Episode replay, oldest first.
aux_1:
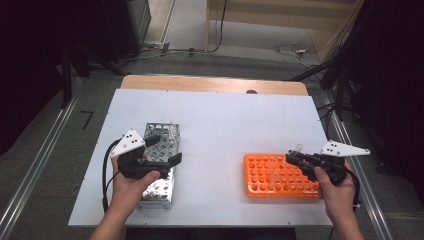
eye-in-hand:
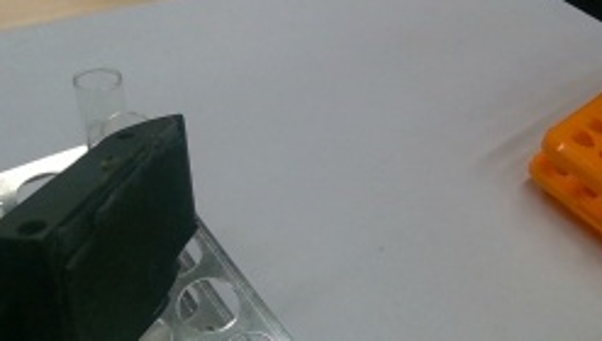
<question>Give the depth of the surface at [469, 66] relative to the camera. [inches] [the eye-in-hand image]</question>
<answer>17.0</answer>
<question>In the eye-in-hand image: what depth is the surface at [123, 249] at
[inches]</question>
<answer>3.0</answer>
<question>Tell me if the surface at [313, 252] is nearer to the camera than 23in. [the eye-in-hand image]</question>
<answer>yes</answer>
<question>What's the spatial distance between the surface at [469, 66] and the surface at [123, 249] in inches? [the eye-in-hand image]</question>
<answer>16.0</answer>
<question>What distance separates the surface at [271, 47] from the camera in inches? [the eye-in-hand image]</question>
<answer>16.3</answer>
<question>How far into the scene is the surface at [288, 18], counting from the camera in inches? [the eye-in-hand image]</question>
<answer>17.7</answer>
